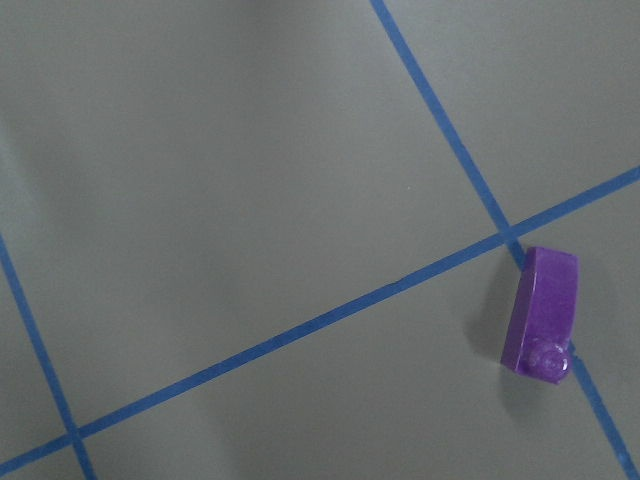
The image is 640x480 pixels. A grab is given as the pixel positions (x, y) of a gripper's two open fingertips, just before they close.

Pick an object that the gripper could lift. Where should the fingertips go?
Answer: [[503, 301], [583, 321]]

